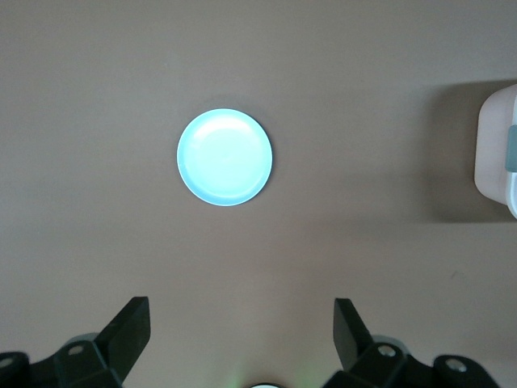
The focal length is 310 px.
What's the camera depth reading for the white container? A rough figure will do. Its depth is about 502 millimeters.
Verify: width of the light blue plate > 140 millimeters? Yes.
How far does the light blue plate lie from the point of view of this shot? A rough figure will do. Estimated at 615 millimeters.
